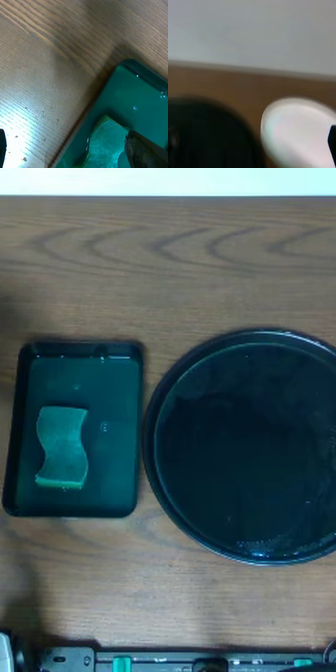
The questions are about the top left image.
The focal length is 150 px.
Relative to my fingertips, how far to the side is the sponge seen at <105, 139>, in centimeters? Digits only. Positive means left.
-6.6
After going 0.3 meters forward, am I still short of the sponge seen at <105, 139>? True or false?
false
